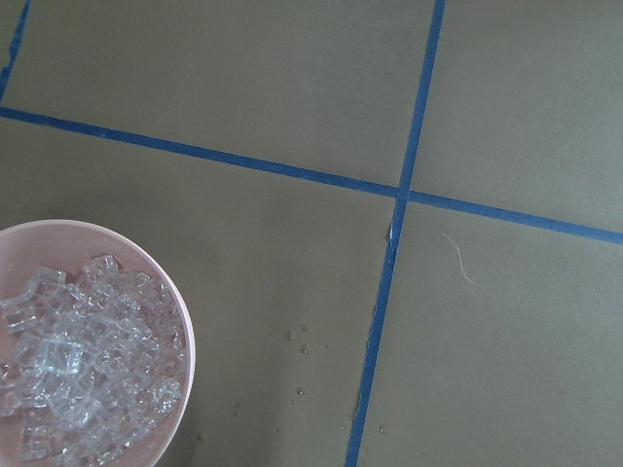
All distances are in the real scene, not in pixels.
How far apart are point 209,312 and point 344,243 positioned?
137mm

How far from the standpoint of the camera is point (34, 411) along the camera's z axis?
353 millimetres

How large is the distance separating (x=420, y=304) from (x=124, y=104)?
0.337m

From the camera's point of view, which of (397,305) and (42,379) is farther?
(397,305)

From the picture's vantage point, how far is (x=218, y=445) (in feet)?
1.281

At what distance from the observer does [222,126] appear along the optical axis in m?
0.429

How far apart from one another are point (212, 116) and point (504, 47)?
0.955 feet

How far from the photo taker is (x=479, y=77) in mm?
434

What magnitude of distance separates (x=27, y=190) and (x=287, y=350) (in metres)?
0.286

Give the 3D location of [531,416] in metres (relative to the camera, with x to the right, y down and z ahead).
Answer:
(0.190, 0.162, 0.392)

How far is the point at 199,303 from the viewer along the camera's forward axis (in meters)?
0.407

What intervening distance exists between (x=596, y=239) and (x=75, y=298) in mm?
459

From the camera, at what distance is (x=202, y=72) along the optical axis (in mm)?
437

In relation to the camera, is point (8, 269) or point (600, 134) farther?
point (600, 134)

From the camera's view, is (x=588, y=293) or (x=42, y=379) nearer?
(x=42, y=379)

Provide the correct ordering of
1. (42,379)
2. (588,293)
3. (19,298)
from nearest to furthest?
(42,379) < (19,298) < (588,293)

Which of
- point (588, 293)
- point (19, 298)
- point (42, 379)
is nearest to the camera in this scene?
point (42, 379)

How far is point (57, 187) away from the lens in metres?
0.423

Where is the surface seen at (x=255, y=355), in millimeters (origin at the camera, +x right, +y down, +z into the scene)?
(-51, 110, 400)

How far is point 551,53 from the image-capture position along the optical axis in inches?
17.19

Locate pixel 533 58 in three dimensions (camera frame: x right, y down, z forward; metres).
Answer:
(0.215, -0.168, 0.436)

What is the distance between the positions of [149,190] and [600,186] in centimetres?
42.1

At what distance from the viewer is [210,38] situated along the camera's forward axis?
0.442 m
